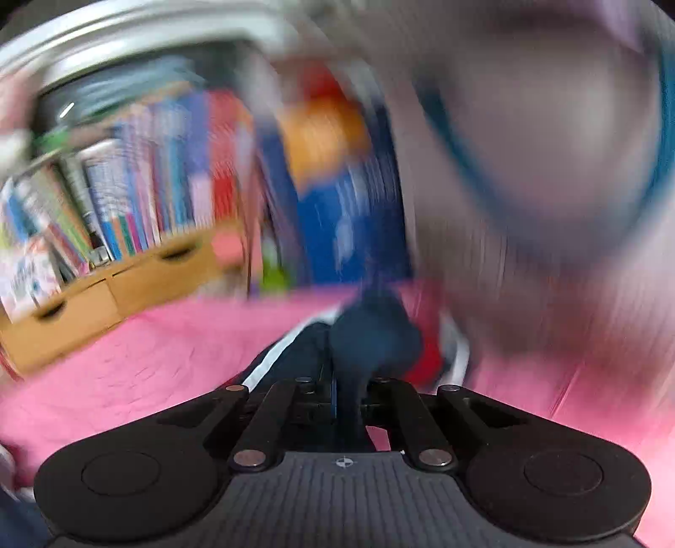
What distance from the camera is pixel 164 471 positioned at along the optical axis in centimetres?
4.5

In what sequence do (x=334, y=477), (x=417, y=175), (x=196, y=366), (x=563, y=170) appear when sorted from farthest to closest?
1. (x=196, y=366)
2. (x=417, y=175)
3. (x=563, y=170)
4. (x=334, y=477)

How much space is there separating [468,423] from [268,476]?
46 mm

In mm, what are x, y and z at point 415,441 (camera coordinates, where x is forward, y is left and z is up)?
(61, -15, -33)

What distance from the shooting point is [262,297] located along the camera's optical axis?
338 mm

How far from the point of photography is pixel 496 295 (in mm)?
203

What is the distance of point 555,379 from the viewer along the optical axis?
16.4 cm

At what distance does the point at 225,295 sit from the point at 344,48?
309mm

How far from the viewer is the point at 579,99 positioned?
9.4 centimetres

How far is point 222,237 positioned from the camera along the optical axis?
1.235 ft

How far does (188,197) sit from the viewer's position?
442mm

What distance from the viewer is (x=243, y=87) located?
420mm

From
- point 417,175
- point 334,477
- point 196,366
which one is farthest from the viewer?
point 196,366

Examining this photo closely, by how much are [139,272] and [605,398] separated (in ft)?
1.72

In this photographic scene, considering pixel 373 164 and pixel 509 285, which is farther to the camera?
pixel 373 164

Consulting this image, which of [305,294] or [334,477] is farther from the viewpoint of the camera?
[305,294]

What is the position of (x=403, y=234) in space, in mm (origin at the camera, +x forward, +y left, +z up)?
(280, -53, 49)

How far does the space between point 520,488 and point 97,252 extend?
0.54 metres

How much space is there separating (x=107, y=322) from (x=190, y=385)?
241 millimetres

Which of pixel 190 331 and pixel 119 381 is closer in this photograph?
pixel 119 381

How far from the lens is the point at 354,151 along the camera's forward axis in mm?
242

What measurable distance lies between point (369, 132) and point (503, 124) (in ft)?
0.42

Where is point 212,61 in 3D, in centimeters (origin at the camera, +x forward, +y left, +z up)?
(51.2, 28.7, 49.5)
